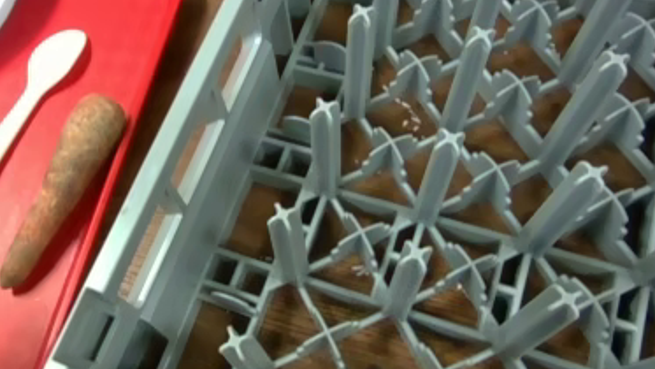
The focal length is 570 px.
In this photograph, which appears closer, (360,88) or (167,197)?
(167,197)

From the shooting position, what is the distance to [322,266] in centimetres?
29.4

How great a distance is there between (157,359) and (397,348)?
0.390 feet

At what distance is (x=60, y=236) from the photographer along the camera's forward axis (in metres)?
0.31

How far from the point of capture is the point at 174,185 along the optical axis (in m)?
0.26

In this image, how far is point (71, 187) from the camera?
30.6cm

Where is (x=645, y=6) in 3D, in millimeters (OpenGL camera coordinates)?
(178, 101, -364)

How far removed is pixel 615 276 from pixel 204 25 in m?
0.28

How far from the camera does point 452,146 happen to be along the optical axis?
0.24 metres

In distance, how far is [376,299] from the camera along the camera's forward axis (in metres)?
0.29

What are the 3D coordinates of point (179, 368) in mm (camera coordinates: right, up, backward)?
(-75, -94, -279)

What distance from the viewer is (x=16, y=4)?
0.40 meters

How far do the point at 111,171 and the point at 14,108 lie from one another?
0.324 feet

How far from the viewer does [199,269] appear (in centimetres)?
28.6

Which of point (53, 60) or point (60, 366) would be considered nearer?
point (60, 366)

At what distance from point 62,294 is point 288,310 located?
0.419 feet

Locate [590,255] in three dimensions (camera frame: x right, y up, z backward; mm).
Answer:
(128, -36, -304)

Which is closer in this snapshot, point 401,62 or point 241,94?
point 241,94

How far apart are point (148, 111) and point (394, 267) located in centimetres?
17.8

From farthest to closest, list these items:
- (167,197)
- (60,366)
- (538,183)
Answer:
(538,183) → (167,197) → (60,366)

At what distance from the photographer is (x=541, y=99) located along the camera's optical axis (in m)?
0.34

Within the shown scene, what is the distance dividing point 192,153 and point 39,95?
153mm

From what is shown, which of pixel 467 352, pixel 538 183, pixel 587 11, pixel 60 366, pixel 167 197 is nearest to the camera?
pixel 60 366
